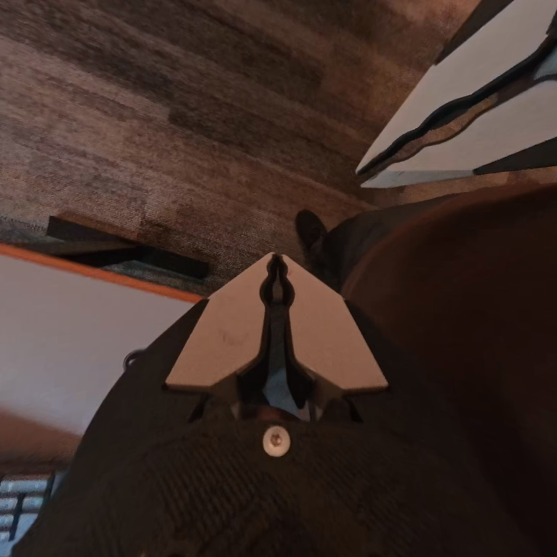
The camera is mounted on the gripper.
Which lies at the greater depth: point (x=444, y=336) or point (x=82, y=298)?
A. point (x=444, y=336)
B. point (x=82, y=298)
B.
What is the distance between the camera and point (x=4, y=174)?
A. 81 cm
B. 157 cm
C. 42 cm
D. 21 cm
A.
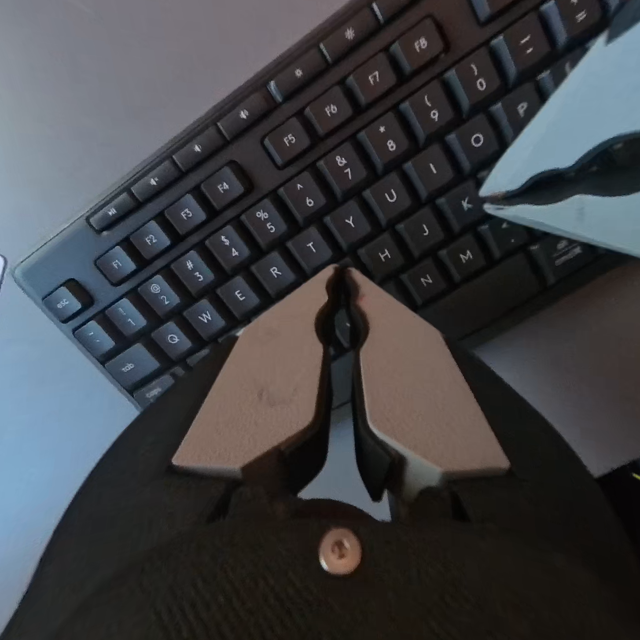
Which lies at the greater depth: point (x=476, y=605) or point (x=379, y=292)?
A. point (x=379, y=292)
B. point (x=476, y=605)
A.
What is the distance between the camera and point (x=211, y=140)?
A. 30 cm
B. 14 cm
B.
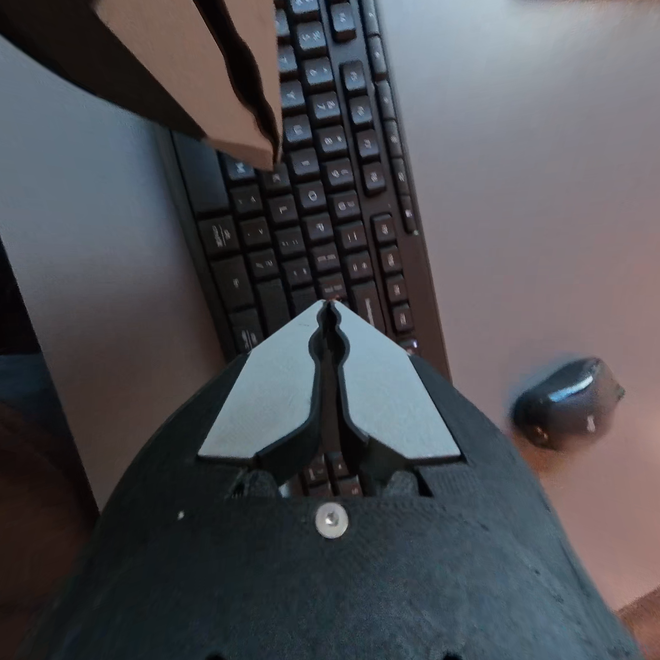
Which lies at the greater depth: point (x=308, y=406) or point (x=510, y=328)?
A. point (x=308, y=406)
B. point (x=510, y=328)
B.
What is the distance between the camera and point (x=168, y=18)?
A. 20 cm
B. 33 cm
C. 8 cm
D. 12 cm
C.
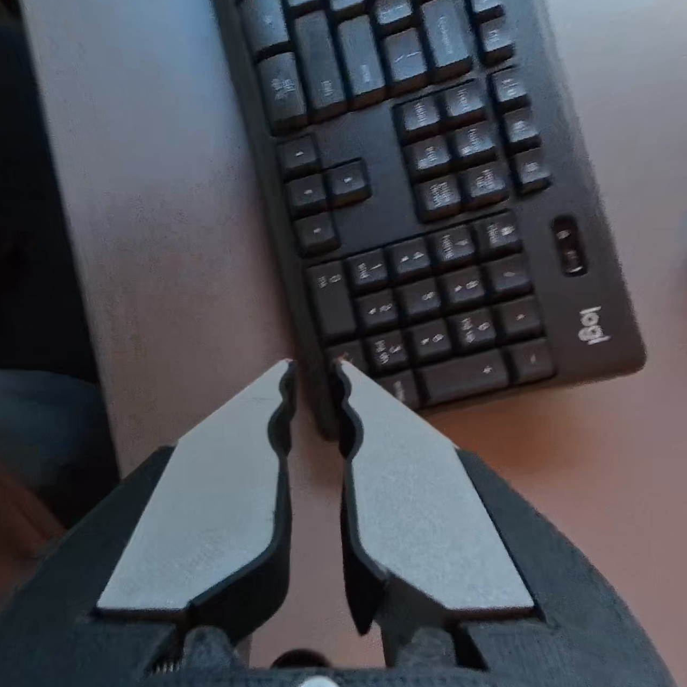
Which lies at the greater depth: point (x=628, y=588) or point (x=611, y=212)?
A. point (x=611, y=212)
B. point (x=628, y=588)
A.
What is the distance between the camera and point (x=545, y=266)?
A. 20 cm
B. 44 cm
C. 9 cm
A.
